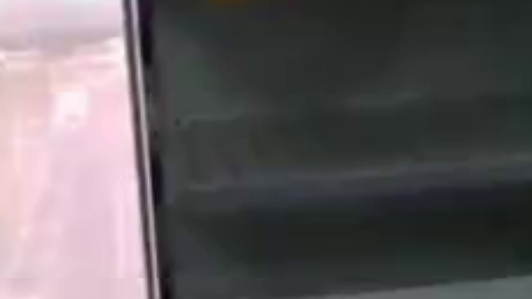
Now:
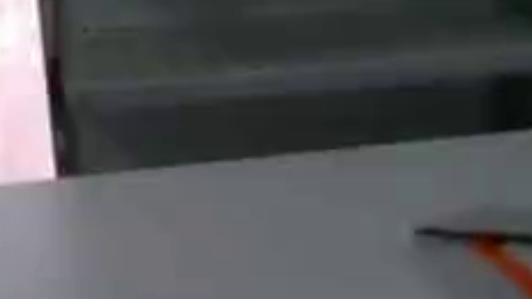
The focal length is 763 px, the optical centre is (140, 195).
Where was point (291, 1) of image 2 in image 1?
[384, 92]
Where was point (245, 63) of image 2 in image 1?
[344, 161]
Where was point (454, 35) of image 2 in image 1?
out of view
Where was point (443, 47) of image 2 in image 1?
out of view
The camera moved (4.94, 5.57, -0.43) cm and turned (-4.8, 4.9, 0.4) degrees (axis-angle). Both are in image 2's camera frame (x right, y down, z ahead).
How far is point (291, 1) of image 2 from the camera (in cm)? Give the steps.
Match in image 1: (384, 92)
Lens distortion: small
Without the rotation = (384, 92) rotated by (4.8, -4.9, -0.4) degrees = (316, 28)
Shift in y = 28 - 1 = 27 px
Pixels from centre = 28 - 195 = -167 px
Depth = (focal length · move down - pixels from centre · move ahead) / shift = (763 · 5.57 - (-167) · (-0.43)) / 27 = (4249.91 - 71.81) / 27 = 4178.1 / 27 = 154.7 cm
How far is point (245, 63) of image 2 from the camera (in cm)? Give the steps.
Match in image 1: (344, 161)
Lens distortion: small
Without the rotation = (344, 161) rotated by (4.8, -4.9, -0.4) degrees = (276, 97)
Shift in y = 97 - 63 = 34 px
Pixels from centre = 97 - 195 = -98 px
Depth = (focal length · move down - pixels from centre · move ahead) / shift = (763 · 5.57 - (-98) · (-0.43)) / 34 = (4249.91 - 42.14) / 34 = 4207.77 / 34 = 123.8 cm
